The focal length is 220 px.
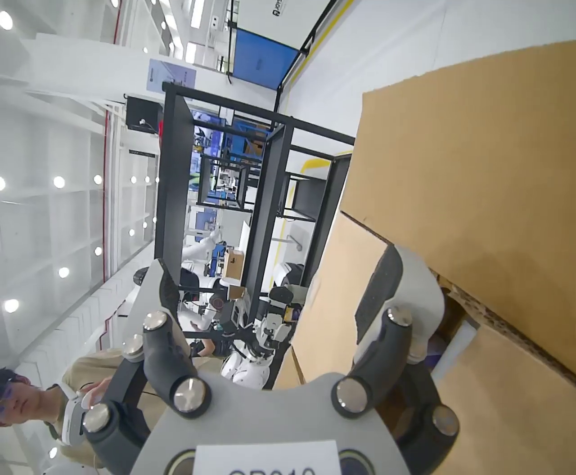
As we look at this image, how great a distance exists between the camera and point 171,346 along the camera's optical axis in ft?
0.234

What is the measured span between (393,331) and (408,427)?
2.9 cm

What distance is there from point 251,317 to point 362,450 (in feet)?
2.571

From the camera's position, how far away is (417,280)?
0.081m

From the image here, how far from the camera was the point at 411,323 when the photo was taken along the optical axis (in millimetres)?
72

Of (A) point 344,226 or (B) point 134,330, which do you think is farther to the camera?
(A) point 344,226

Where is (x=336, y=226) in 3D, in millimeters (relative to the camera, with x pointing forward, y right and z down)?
(263, 64, -11)

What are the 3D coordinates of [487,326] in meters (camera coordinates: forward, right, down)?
(0.103, 0.103, 0.045)

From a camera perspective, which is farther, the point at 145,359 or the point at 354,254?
the point at 354,254

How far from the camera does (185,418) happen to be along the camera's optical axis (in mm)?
53

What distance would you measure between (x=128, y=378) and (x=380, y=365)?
0.082 metres

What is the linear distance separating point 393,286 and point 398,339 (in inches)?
0.76

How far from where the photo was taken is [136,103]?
3011 mm

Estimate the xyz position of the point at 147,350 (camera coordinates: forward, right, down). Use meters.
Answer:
(0.070, -0.045, 0.037)

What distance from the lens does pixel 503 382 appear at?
0.092m

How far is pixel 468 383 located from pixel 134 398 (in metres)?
0.151

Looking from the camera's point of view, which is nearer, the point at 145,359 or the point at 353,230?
the point at 145,359

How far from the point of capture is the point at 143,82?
2.880 m

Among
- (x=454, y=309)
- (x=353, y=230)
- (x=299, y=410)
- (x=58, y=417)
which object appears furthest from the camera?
(x=58, y=417)

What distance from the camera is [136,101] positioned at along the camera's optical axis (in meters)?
2.997

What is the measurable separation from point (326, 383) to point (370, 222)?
16.3 centimetres

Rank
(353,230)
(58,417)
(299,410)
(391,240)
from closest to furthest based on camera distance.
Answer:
(299,410) → (391,240) → (353,230) → (58,417)

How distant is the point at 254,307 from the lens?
0.772 m
